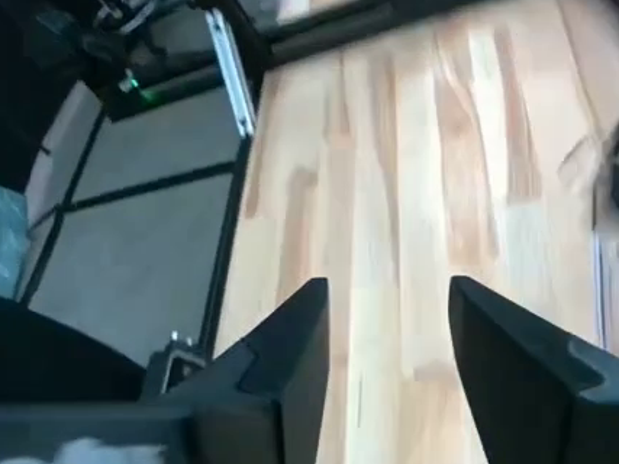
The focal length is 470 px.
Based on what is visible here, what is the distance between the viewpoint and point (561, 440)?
61 millimetres

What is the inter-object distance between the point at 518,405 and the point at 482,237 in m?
0.342

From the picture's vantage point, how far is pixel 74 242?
219.5 cm

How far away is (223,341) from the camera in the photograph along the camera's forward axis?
46.6cm

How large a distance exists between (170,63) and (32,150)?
89.34 inches

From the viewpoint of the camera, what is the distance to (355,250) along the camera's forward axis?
447 mm

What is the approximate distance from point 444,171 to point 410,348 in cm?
17.3

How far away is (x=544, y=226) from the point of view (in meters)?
0.371

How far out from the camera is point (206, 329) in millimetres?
481

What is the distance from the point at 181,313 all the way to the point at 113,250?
0.557m

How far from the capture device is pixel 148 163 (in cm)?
226.6

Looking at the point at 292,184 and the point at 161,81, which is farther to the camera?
the point at 161,81

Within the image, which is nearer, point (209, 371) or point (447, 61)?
point (209, 371)

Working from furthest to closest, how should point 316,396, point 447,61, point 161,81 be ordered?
point 161,81 → point 447,61 → point 316,396

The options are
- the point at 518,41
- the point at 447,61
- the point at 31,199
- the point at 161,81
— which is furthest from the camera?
the point at 31,199

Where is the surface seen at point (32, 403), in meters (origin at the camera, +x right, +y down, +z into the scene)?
(-0.380, 0.237, 0.690)

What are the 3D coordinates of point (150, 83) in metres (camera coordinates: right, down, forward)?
(-0.246, -0.232, 0.752)

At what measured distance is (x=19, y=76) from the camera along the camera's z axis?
2.636m

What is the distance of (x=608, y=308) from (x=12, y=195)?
8.255ft

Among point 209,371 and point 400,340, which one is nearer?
point 209,371

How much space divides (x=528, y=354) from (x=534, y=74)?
46.1 centimetres

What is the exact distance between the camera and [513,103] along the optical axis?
444 mm

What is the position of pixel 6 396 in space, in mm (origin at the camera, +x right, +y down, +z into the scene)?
(-396, 216, 659)
